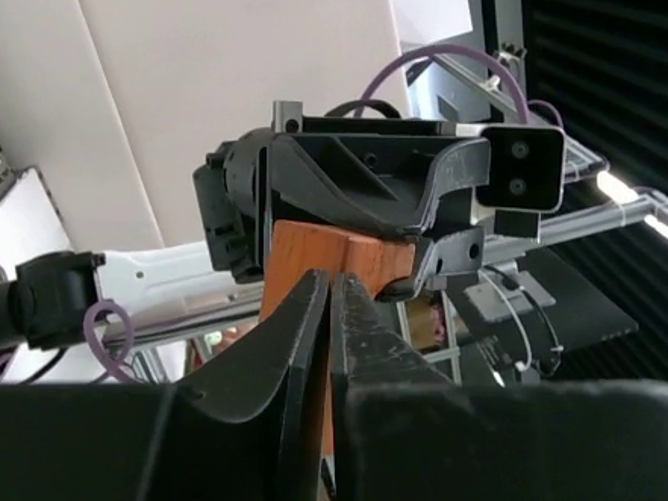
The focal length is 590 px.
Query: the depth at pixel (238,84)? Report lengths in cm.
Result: 80.3 centimeters
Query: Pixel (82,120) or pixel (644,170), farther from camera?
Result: Pixel (644,170)
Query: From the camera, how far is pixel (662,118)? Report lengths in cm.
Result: 306.0 centimeters
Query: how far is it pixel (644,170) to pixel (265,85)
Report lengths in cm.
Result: 317.6 centimeters
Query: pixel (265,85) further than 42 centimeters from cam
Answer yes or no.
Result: Yes
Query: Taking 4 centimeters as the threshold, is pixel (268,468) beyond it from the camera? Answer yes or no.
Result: Yes
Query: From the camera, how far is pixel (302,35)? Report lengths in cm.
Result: 78.2 centimeters
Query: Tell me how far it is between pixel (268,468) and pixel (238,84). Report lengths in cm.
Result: 78.8 centimeters
